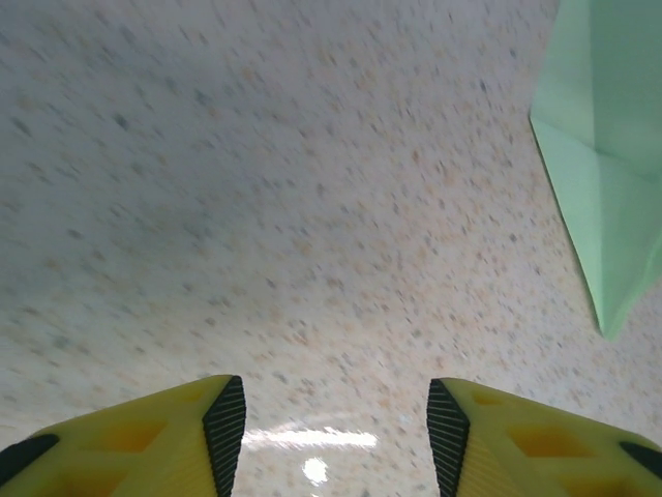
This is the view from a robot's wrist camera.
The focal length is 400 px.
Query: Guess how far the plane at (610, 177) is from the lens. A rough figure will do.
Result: The range from the camera to the plane at (610, 177) is 23cm.
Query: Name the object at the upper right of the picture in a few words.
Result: A folded piece of light green paper
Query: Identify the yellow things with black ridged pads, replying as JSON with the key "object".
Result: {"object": "gripper fingers"}
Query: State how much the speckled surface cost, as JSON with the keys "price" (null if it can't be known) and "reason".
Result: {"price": null, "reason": "The photo doesn't show what the surface cost."}
